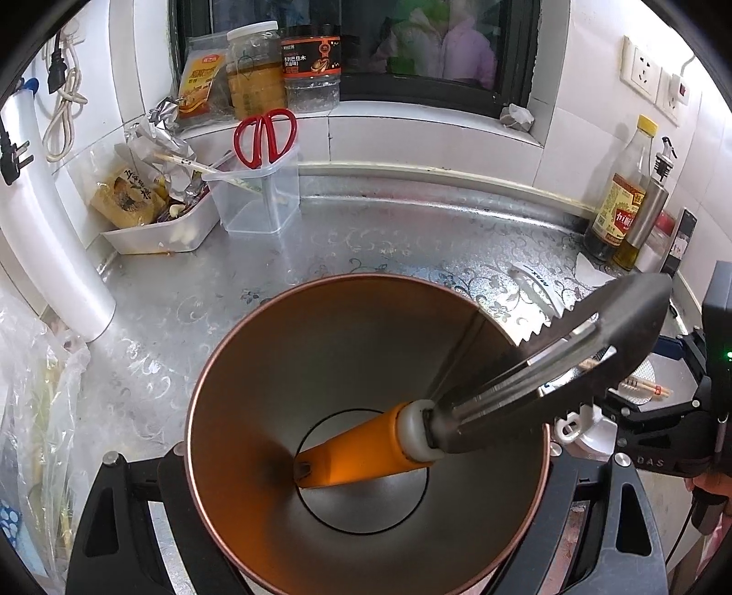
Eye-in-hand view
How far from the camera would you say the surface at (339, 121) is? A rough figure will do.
297 mm.

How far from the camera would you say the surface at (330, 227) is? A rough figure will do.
326 mm.

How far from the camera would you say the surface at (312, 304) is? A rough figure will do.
90 mm.

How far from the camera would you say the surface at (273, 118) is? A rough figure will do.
293 mm.

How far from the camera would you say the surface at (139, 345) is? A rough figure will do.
216 mm.

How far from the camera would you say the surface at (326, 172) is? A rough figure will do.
344 mm.

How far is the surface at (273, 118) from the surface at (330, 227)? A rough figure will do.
179 mm.

